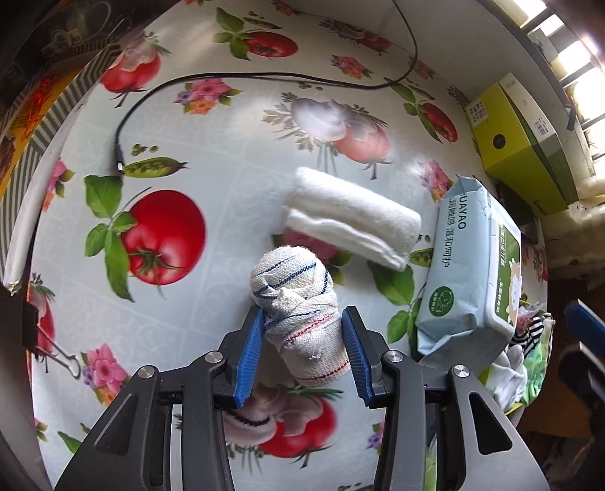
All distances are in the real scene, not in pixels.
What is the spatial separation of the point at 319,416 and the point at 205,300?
0.395 feet

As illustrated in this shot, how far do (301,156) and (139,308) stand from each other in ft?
0.546

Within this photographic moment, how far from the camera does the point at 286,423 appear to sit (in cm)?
13.8

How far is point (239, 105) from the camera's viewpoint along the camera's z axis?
0.169 meters

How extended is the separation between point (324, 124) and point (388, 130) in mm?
75

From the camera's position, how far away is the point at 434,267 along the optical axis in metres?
0.174

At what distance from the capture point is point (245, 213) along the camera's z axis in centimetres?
15.7

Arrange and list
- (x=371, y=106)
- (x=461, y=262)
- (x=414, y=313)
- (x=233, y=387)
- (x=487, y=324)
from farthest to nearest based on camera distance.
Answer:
1. (x=371, y=106)
2. (x=414, y=313)
3. (x=461, y=262)
4. (x=487, y=324)
5. (x=233, y=387)

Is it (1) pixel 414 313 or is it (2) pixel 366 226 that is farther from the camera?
(1) pixel 414 313

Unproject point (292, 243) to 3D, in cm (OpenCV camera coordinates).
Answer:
(-0.6, -0.7, 16.2)

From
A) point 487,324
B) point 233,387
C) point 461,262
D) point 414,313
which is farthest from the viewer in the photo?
point 414,313

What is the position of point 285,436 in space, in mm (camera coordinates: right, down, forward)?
(-12, 139, 136)

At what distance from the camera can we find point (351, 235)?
143 mm

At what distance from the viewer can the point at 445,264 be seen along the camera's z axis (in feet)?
0.536

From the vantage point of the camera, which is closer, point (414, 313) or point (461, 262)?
point (461, 262)

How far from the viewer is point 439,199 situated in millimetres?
207

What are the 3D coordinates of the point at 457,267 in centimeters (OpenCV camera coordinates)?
(12.1, 1.1, 15.1)

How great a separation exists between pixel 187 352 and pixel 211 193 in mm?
112

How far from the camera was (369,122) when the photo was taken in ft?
0.664

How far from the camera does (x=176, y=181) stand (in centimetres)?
14.8

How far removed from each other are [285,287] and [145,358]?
0.379 ft

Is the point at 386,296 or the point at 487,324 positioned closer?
the point at 487,324

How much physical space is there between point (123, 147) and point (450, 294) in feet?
0.946
